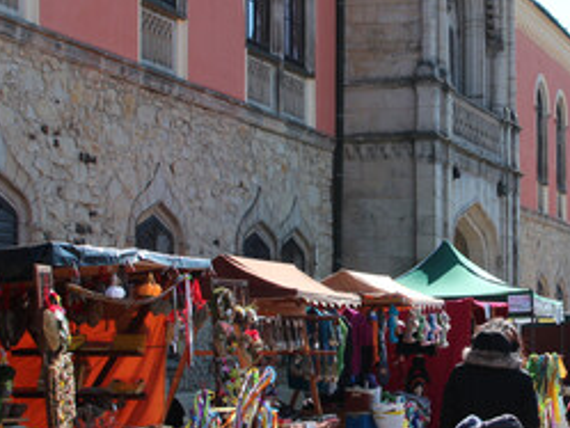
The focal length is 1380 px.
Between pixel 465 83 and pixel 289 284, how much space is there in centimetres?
1321

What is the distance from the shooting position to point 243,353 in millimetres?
10620

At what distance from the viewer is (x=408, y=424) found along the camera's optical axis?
14.0 metres

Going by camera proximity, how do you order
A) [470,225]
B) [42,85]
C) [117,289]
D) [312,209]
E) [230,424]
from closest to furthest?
[230,424] → [117,289] → [42,85] → [312,209] → [470,225]

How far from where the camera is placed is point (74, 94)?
1369 cm

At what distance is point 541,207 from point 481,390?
25920 millimetres

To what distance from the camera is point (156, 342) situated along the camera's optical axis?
11769 mm

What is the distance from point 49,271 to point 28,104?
4838 millimetres

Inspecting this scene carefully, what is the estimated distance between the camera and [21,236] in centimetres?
1289

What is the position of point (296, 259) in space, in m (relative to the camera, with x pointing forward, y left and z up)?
(19.18, -0.16, -0.63)

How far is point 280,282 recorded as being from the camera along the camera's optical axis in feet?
41.6

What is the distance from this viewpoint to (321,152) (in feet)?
65.6

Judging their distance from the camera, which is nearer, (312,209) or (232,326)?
(232,326)

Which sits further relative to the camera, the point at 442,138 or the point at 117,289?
the point at 442,138

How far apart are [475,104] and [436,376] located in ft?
29.0

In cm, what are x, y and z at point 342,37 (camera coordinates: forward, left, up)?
(2091, -87, 266)

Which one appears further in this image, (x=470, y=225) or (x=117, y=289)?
(x=470, y=225)

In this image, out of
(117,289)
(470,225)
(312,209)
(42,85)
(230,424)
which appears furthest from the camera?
(470,225)

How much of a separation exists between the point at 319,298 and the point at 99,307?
8.54ft

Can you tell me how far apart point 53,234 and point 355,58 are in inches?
346

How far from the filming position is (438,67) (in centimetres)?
2086

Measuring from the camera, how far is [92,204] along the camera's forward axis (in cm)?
1391

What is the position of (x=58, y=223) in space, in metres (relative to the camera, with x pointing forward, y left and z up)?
(13.28, 2.12, -0.09)
